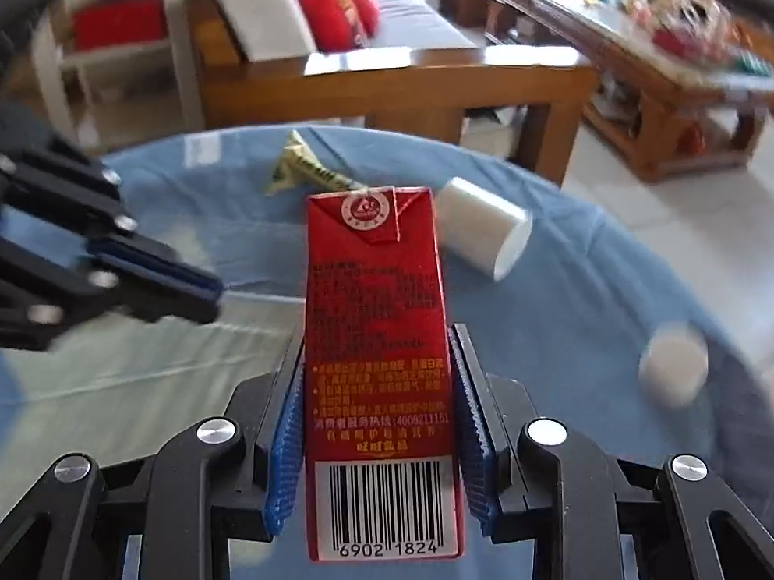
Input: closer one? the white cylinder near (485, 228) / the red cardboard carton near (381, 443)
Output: The red cardboard carton.
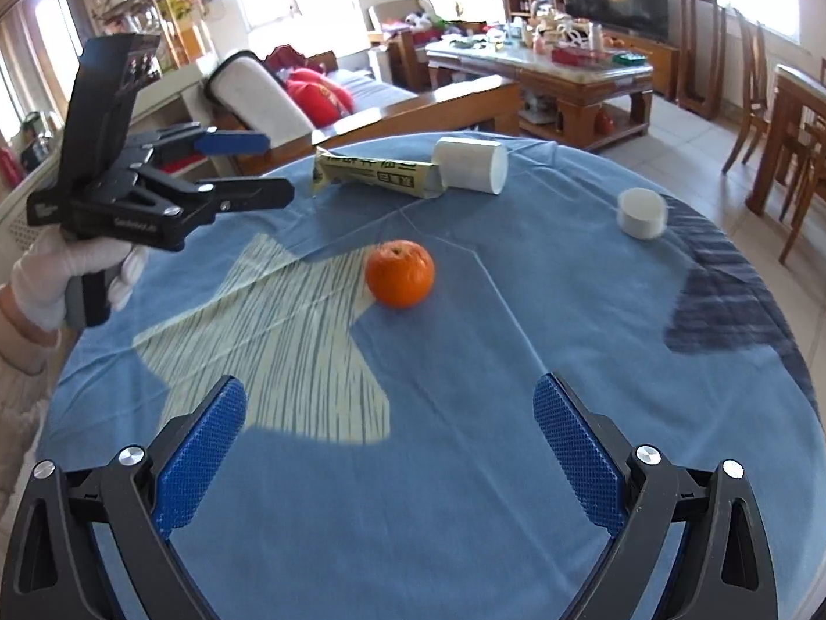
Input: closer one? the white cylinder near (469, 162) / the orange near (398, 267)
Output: The orange.
